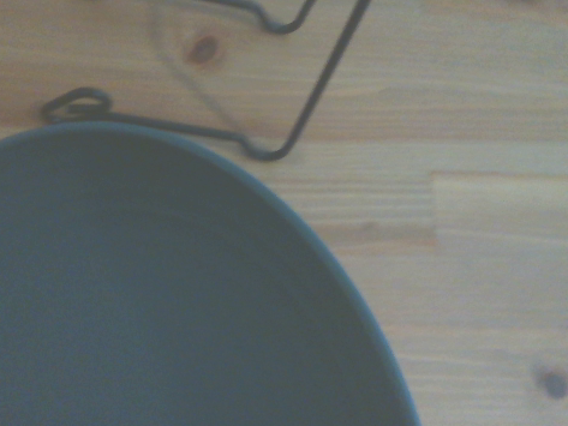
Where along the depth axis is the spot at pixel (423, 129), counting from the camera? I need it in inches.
16.2

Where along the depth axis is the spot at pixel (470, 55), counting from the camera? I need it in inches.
17.3

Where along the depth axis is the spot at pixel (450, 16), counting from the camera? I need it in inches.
17.5

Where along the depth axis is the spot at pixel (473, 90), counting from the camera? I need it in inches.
17.0

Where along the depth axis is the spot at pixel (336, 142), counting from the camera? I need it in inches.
15.4

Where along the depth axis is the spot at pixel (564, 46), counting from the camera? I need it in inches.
18.4

